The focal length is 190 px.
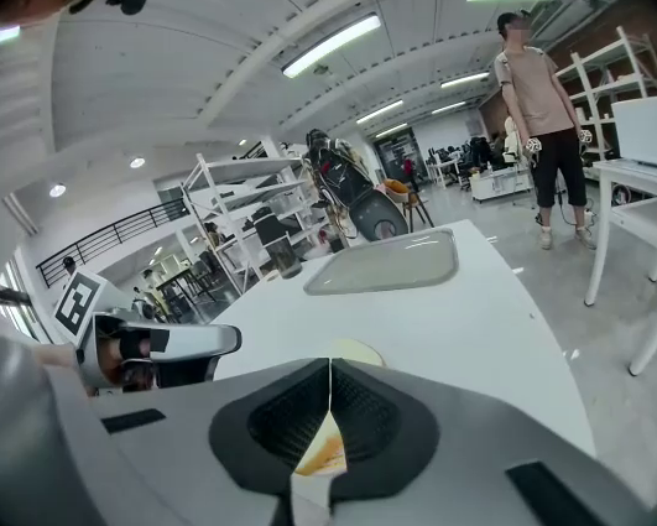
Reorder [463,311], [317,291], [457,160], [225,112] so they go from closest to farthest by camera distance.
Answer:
[463,311], [317,291], [225,112], [457,160]

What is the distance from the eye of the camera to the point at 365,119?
379.2 cm

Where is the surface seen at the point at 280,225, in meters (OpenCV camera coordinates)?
(-0.164, -0.126, 0.628)

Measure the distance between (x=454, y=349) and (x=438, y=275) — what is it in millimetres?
149

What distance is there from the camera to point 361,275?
1.389 feet

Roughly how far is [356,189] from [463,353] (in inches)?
47.73

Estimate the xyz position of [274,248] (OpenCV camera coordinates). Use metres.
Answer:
(-0.184, -0.050, 0.628)

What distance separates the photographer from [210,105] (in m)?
1.802

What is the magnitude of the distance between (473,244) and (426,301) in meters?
0.195

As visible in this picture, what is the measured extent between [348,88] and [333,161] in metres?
2.703

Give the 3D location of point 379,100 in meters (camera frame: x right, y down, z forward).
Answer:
(1.155, -3.776, 3.516)

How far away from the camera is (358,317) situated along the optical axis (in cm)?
30.8

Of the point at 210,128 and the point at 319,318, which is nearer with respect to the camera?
the point at 319,318

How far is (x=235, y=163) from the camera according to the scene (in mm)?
1941

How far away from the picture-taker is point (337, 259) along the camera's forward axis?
599mm

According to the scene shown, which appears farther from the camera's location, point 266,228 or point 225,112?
point 225,112

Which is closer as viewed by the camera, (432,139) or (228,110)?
(228,110)

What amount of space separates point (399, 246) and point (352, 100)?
4.319m

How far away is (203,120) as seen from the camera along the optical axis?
196.8 centimetres

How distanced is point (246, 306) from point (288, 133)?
4147 mm

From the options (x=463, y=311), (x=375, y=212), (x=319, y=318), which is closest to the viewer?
(x=463, y=311)

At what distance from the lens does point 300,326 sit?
0.358 metres

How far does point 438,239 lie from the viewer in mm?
415
